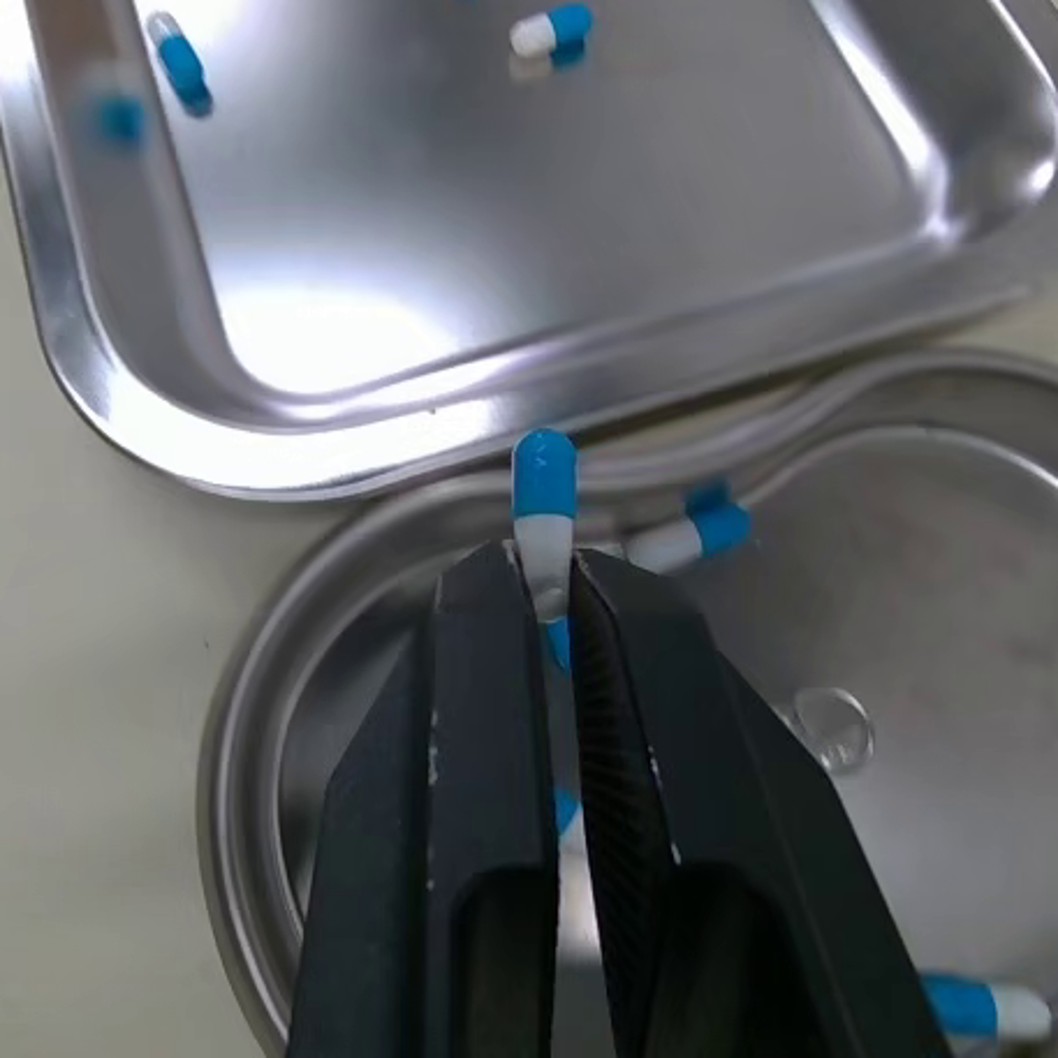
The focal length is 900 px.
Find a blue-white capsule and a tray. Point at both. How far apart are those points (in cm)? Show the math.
Blue-white capsule: pixel (535, 38), depth ≈ 20.4 cm
Tray: pixel (417, 248), depth ≈ 19.0 cm
Difference in the image plane ≈ 5.9 cm
Depth difference = 20.4 - 19.0 = 1.4 cm
Straight-line distance = sqrt(difference in the image plane^2 + depth difference^2) = sqrt(5.9^2 + 1.4^2) = 6.1 cm
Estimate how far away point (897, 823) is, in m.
0.15
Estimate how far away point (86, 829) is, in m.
0.15
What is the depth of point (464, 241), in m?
0.19
